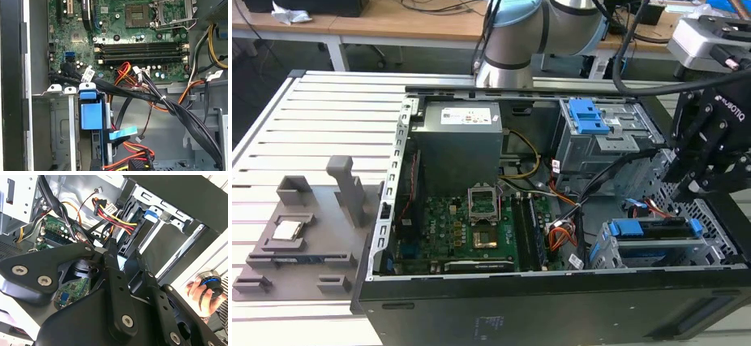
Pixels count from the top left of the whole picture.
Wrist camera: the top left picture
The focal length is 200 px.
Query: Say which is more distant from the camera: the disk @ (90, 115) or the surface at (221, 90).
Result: It would be the surface at (221, 90).
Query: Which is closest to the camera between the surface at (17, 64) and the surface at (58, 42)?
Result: The surface at (17, 64) is in front.
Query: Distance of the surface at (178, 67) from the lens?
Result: The surface at (178, 67) sits about 14.0 inches away.
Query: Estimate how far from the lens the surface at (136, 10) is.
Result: It's 14.0 inches away.
